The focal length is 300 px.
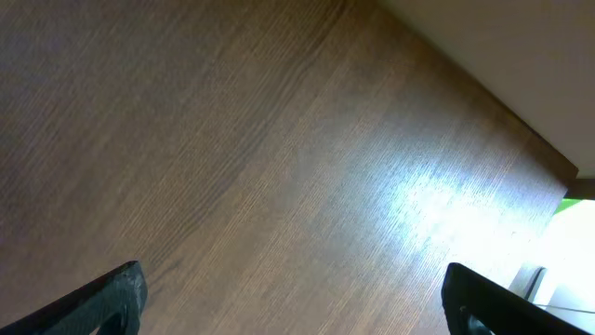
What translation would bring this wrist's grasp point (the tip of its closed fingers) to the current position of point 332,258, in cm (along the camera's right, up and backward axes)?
(4.5, -7.4, -26.3)

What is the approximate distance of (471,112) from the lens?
380 millimetres

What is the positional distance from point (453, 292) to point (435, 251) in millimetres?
326

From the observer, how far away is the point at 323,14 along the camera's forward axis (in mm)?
346

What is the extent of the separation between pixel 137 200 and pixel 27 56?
0.178 meters

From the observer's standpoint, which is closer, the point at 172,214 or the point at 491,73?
the point at 172,214

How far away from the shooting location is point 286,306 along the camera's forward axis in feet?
1.152

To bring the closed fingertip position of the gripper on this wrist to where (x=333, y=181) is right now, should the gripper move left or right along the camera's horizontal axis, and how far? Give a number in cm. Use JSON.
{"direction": "right", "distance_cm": 4.5}

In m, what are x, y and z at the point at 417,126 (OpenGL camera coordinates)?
(0.151, 0.050, -0.369)

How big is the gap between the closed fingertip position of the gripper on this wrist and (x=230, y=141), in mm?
257

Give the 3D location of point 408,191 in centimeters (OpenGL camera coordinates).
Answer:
(14.0, -3.0, -37.1)

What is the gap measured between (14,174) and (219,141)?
206 millimetres

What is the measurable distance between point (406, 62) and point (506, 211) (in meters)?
0.236

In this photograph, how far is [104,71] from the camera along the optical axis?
0.311 meters

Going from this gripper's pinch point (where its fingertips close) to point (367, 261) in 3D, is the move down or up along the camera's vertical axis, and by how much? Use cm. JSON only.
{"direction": "down", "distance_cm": 8.0}

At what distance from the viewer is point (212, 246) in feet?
1.100

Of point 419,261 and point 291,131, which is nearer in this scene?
point 291,131

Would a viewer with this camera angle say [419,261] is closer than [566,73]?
No

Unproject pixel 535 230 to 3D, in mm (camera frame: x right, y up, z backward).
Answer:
(325, -86, -403)

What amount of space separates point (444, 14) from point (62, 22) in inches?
15.71

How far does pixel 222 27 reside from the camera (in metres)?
0.328

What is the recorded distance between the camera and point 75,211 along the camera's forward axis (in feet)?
1.023

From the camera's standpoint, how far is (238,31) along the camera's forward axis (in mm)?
331

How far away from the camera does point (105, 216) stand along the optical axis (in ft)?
1.038

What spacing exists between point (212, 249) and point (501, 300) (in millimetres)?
307
